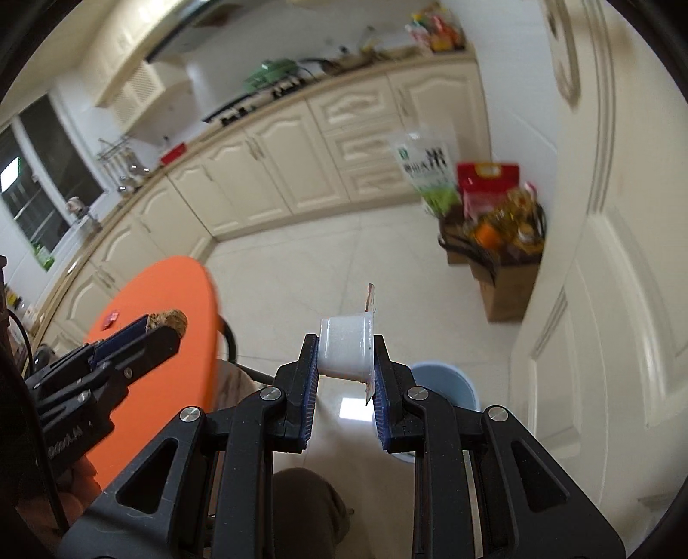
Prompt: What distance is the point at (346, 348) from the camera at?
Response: 0.107 m

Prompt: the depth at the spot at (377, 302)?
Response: 1.114 m

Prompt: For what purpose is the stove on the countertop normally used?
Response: Cooking food.

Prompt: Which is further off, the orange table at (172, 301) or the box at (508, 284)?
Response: the box

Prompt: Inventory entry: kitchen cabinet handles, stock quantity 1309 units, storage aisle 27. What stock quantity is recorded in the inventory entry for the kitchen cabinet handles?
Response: The recorded stock quantity is 1309 units.

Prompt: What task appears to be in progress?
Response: Dropping a small white object into a container.

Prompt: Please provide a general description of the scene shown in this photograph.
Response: The photograph shows a kitchen with cream-coloured cabinets, a long countertop and a pale tiled floor. An orange table stands on the left, while bags and a cardboard box of goods rest on the floor near a white door. In the foreground, a black gripper holds a small white object above a light blue container.

